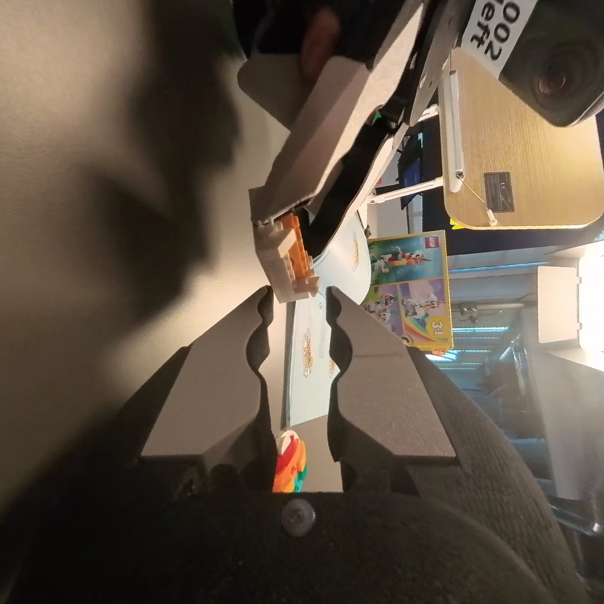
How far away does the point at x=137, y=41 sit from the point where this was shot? That's 11.9 centimeters.
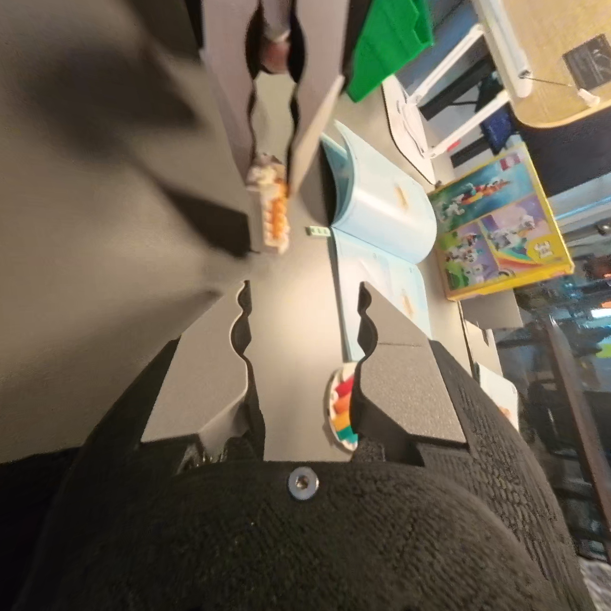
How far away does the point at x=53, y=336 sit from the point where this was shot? That's 10.1 centimeters.
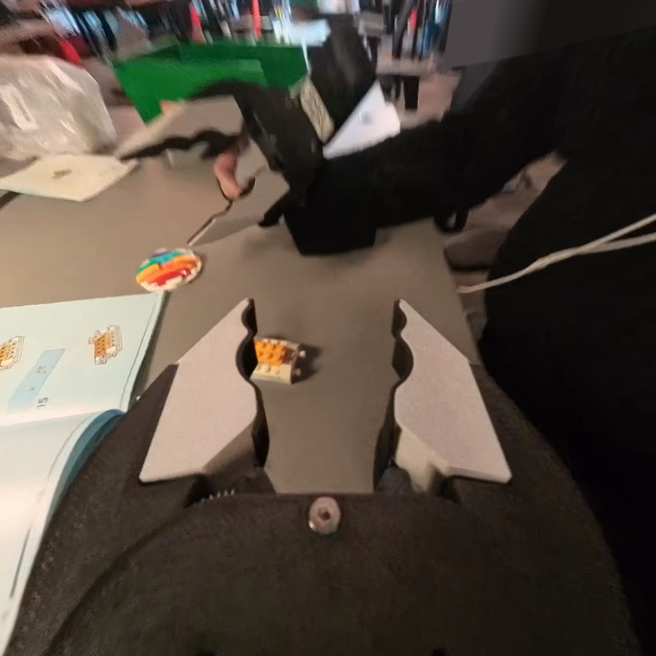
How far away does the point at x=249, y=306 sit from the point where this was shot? That's 12.4 centimeters.
